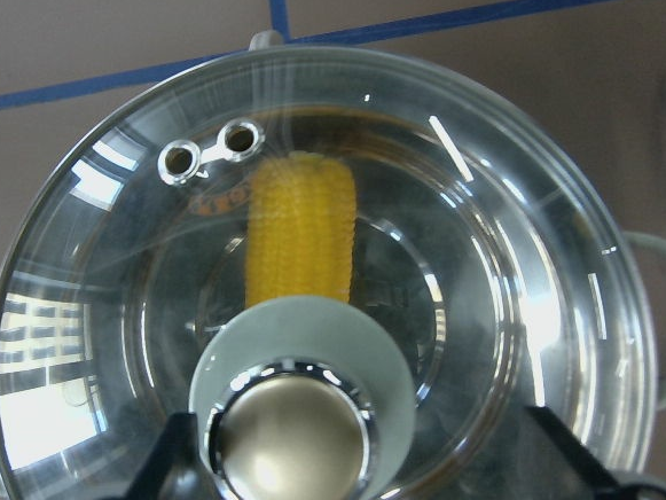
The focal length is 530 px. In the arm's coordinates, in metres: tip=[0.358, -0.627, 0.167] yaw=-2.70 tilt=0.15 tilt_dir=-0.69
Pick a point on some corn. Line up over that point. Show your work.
Corn: at (304, 193)
Spot straight below the gripper: (355, 420)
Offset right in the picture ≈ -0.020 m
Offset up in the picture ≈ 0.076 m
Picture right, in the arm's axes = (cos(yaw), sin(yaw)) = (cos(-2.70), sin(-2.70)) = (-0.904, -0.427)
Picture up, in the arm's axes = (-sin(yaw), cos(yaw)) = (0.427, -0.904)
Move = offset right · picture right + offset up · picture up = -0.020 · (-0.904, -0.427) + 0.076 · (0.427, -0.904) = (0.051, -0.060) m
Goal = tip + move = (0.358, -0.627) + (0.051, -0.060) = (0.409, -0.687) m
Distance to move = √(0.051² + (-0.060)²) = 0.079 m
Lined up before the move (within 0.02 m)? 0.079 ≥ 0.02, so no
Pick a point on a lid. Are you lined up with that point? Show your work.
Lid: at (327, 178)
Spot straight below the gripper: (355, 420)
Offset right in the picture ≈ -0.010 m
Offset up in the picture ≈ 0.081 m
Picture right, in the arm's axes = (cos(yaw), sin(yaw)) = (cos(-2.70), sin(-2.70)) = (-0.904, -0.427)
Picture up, in the arm's axes = (-sin(yaw), cos(yaw)) = (0.427, -0.904)
Move = offset right · picture right + offset up · picture up = -0.010 · (-0.904, -0.427) + 0.081 · (0.427, -0.904) = (0.044, -0.069) m
Goal = tip + move = (0.358, -0.627) + (0.044, -0.069) = (0.402, -0.696) m
Distance to move = √(0.044² + (-0.069)²) = 0.082 m
Lined up (within 0.02 m)? 0.082 ≥ 0.02, so no
